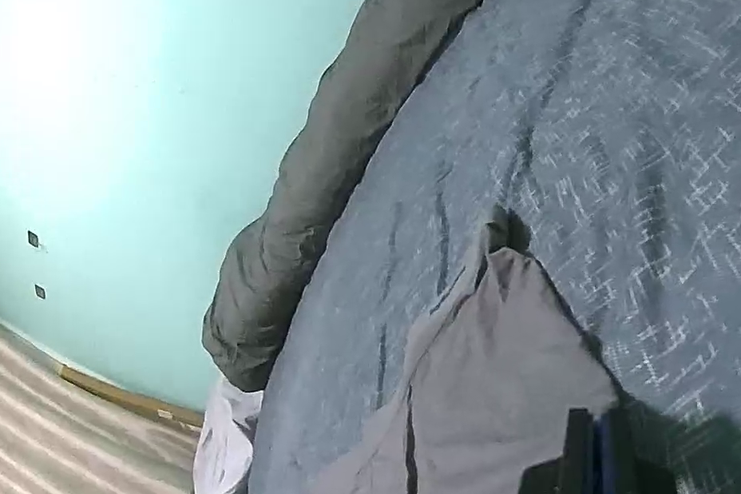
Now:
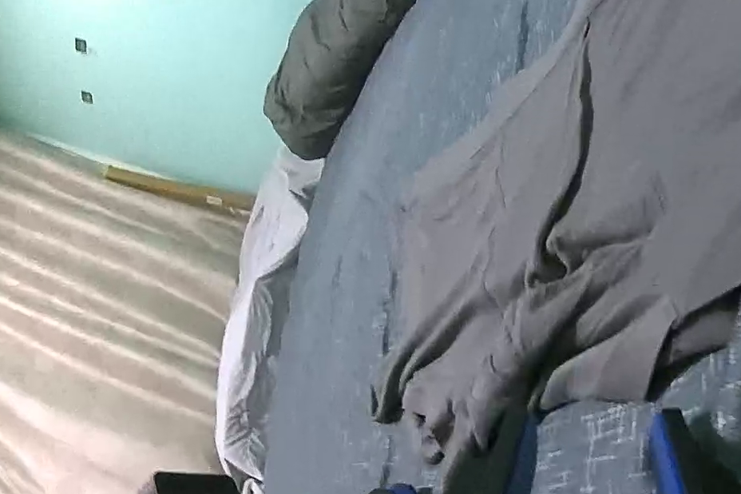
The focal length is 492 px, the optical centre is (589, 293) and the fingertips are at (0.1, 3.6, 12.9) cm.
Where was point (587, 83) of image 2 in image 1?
[411, 451]
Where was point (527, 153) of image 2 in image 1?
[383, 493]
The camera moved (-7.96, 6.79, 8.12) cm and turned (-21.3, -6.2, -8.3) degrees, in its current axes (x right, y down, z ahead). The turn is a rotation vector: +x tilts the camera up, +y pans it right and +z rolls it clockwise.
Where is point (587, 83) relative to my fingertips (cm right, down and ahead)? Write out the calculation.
In image 1: (411, 451)
Lens distortion: too large to triangulate
Depth by eye ≈ 20.2 cm
Right of the camera ≈ -0.1 cm
Down from the camera ≈ -9.2 cm
Offset = (right, down, depth) - fingertips = (-0.1, -9.2, 20.2) - (0.1, 3.6, 12.9) = (-0.2, -12.8, 7.3) cm
If I closed now, would that point be between the fingertips? no
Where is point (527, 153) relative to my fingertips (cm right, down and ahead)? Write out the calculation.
In image 1: (383, 493)
Lens distortion: too large to triangulate
Depth by eye ≈ 22.6 cm
Right of the camera ≈ -3.0 cm
Down from the camera ≈ -6.6 cm
Offset = (right, down, depth) - fingertips = (-3.0, -6.6, 22.6) - (0.1, 3.6, 12.9) = (-3.1, -10.2, 9.7) cm
If I closed now, would that point be between the fingertips? no
